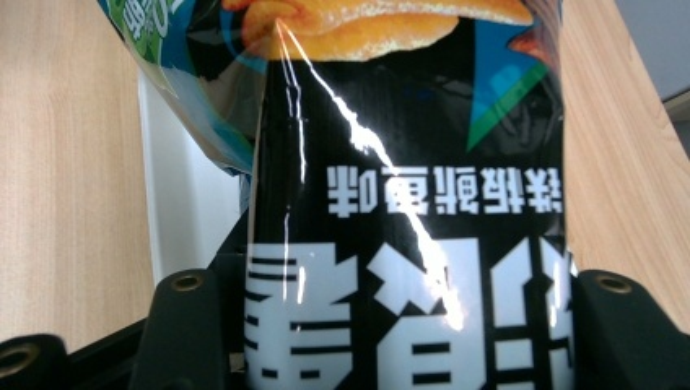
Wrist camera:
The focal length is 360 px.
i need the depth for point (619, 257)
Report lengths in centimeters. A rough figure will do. 30 centimeters
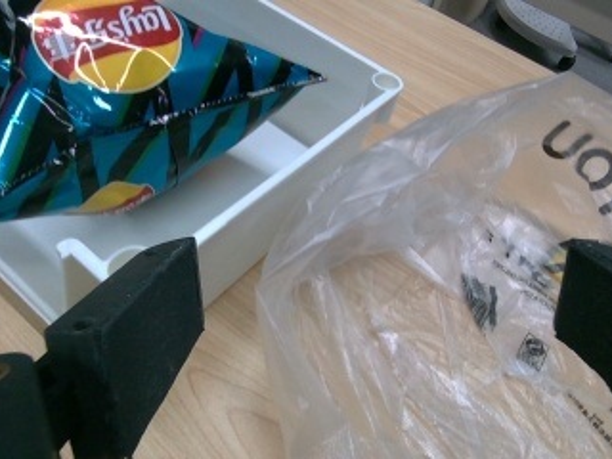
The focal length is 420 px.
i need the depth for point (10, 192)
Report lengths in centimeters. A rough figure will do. 17 centimeters
